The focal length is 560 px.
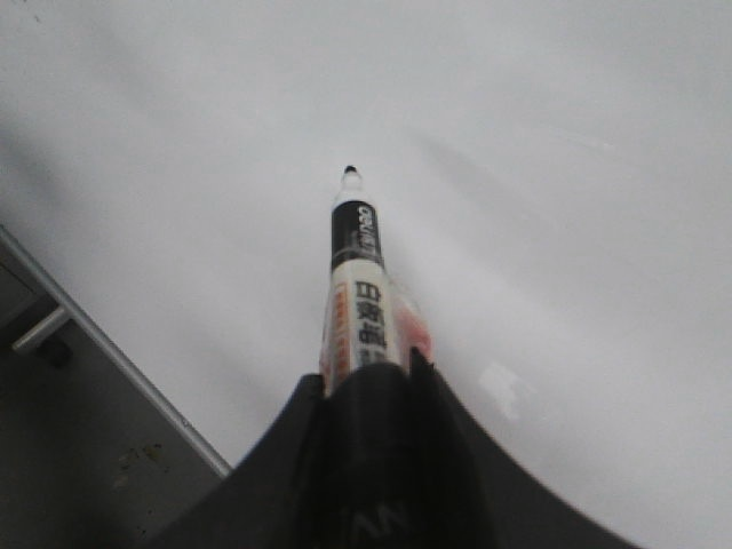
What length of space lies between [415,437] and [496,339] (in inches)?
7.13

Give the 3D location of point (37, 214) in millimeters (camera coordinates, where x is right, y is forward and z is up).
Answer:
(-279, 487, 40)

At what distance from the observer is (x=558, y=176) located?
221 millimetres

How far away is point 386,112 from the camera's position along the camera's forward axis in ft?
0.86

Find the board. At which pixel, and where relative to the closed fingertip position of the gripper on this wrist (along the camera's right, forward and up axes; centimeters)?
(550, 173), offset (7.1, 10.6, 6.7)

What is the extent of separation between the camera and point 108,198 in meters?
0.42

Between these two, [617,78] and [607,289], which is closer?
[617,78]

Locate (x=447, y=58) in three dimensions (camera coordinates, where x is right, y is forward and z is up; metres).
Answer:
(0.035, 0.236, 0.084)

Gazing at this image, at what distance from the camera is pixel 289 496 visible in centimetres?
7.1

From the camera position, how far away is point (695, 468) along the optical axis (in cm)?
22.3

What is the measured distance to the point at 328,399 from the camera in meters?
0.10

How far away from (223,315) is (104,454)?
2.929 ft

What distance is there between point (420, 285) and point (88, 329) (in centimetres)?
33.7

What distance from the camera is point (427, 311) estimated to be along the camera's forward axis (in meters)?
0.28

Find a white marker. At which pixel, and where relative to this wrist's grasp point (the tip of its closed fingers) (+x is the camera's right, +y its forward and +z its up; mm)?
[361, 296], offset (-3, 25, 23)

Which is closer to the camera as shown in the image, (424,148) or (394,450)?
(394,450)

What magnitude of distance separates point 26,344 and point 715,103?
1.25 meters

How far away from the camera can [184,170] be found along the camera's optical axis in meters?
0.36

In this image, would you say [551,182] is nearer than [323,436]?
No
